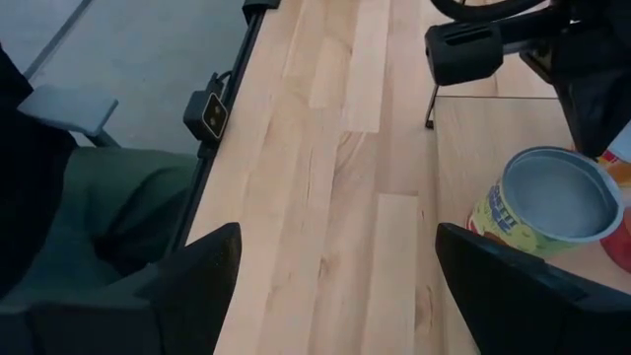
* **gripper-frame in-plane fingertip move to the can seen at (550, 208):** Right 0.13 metres; down 0.03 metres.
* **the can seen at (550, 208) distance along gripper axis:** 0.08 metres.
